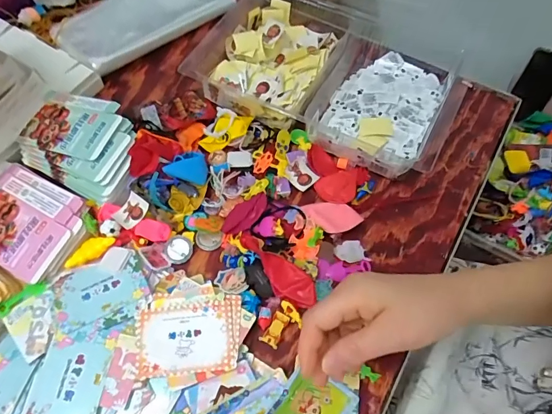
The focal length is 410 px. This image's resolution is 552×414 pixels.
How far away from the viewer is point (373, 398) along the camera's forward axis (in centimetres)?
37.8

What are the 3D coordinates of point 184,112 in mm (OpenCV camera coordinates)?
(-117, -121, 524)

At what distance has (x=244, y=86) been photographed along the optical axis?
0.529 m

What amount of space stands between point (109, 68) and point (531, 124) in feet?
2.603

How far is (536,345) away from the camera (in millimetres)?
393

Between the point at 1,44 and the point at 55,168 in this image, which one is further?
the point at 1,44

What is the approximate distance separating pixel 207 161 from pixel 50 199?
0.579 ft

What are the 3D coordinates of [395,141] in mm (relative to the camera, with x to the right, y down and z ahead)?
(145, -79, 496)

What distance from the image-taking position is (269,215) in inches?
17.83

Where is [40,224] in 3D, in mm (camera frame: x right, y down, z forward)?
(-249, 18, 433)

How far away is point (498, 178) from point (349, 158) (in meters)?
0.365

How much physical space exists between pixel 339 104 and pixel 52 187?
36.3cm

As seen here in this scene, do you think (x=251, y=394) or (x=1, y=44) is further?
(x=1, y=44)

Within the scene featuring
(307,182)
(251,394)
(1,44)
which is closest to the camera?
(251,394)

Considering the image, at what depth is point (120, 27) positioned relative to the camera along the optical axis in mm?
596

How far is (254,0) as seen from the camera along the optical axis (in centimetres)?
63.6

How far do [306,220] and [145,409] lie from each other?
0.237 metres

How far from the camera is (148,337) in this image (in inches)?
15.06

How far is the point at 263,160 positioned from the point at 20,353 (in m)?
0.315

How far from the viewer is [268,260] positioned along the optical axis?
1.412ft

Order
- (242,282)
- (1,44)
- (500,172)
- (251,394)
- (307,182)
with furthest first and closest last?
1. (500,172)
2. (1,44)
3. (307,182)
4. (242,282)
5. (251,394)

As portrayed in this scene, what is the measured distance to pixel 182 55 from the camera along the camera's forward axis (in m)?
0.598

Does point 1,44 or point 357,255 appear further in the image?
point 1,44
